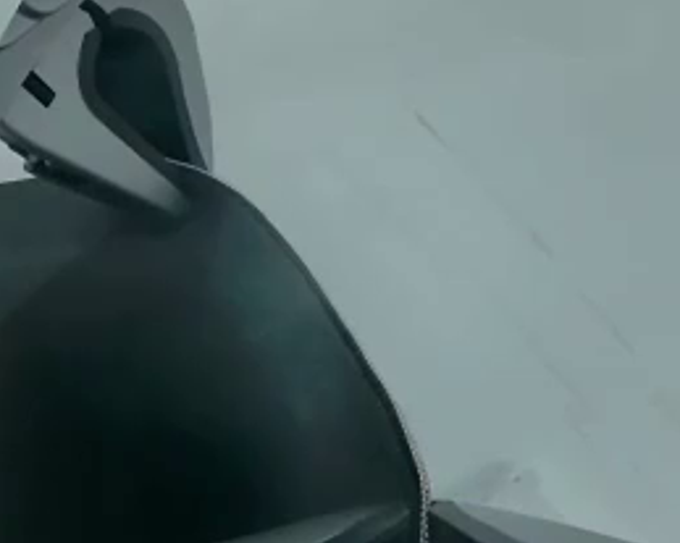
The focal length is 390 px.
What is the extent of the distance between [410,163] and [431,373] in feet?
1.087

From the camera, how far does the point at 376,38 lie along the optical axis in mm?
638

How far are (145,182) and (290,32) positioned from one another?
2.342 ft

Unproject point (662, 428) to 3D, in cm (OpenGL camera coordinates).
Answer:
(44.2, -22.0, -40.6)

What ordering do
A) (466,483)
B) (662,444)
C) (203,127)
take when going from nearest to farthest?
(203,127)
(662,444)
(466,483)

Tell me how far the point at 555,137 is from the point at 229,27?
72.5 cm

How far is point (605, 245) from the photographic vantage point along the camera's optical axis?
1.501 feet

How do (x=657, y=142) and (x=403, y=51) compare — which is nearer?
(x=657, y=142)

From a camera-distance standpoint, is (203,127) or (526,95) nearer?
(203,127)

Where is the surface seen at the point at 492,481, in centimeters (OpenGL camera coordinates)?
(22.6, -32.8, -53.0)

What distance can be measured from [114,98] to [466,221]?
1.574 feet

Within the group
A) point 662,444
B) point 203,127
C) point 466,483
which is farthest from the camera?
point 466,483

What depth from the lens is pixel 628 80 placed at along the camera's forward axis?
43.6 cm

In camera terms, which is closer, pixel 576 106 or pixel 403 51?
pixel 576 106

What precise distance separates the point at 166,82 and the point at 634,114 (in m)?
0.562

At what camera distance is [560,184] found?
489 mm

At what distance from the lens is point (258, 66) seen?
2.523 feet

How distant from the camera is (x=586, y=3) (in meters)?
0.462

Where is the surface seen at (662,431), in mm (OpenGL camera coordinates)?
(443, -224, -405)

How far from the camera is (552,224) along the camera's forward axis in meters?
0.495

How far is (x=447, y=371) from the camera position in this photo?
57.2 centimetres

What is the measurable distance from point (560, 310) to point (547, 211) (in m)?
0.144

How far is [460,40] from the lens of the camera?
0.564m
